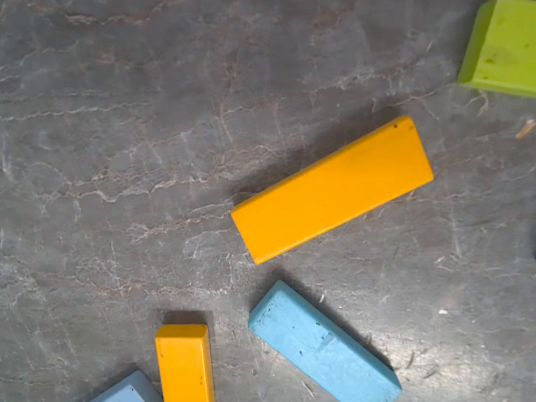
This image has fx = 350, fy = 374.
[request] how wide the yellow block at column 377, row 169 is (cm)? Round it.
[reply] 3
[request] Which is the more faraway one, the blue block at column 289, row 322 or the yellow block at column 377, row 169?
[reply] blue block
[request] How long is the yellow block at column 377, row 169 in actual size (cm)? Round it.
[reply] 9
